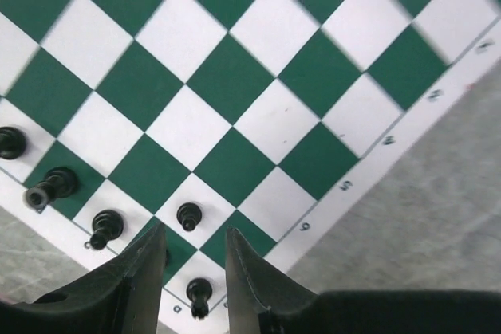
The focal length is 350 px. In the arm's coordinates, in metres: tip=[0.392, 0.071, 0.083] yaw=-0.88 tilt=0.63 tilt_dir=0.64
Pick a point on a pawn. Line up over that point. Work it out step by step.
Pawn: pixel (199, 288)
Where the gripper would land: (195, 192)
Gap right in the image ~ 0.003 m
Gap up in the image ~ -0.064 m
Image right, in the arm's axes = (cos(yaw), sin(yaw)) = (cos(-0.88), sin(-0.88)) = (0.637, -0.771)
Image up, in the arm's axes = (-sin(yaw), cos(yaw)) = (0.771, 0.637)
Move = gap right * image right + gap up * image up = 0.003 * (0.637, -0.771) + (-0.064) * (0.771, 0.637) = (-0.047, -0.043) m
Goal = tip + move = (0.392, 0.071) + (-0.047, -0.043) = (0.345, 0.028) m
Length of the move = sqrt((-0.047)**2 + (-0.043)**2) = 0.064 m
Already lined up (within 0.02 m)? 0.064 >= 0.02, so no
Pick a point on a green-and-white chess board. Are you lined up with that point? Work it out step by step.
Green-and-white chess board: pixel (244, 107)
Where the gripper would land: (195, 192)
Gap right in the image ~ 0.030 m
Gap up in the image ~ 0.052 m
Image right, in the arm's axes = (cos(yaw), sin(yaw)) = (cos(-0.88), sin(-0.88)) = (0.637, -0.771)
Image up, in the arm's axes = (-sin(yaw), cos(yaw)) = (0.771, 0.637)
Move = gap right * image right + gap up * image up = 0.030 * (0.637, -0.771) + 0.052 * (0.771, 0.637) = (0.059, 0.010) m
Goal = tip + move = (0.392, 0.071) + (0.059, 0.010) = (0.451, 0.081) m
Length of the move = sqrt(0.059**2 + 0.010**2) = 0.060 m
Lined up (within 0.02 m)? 0.060 >= 0.02, so no
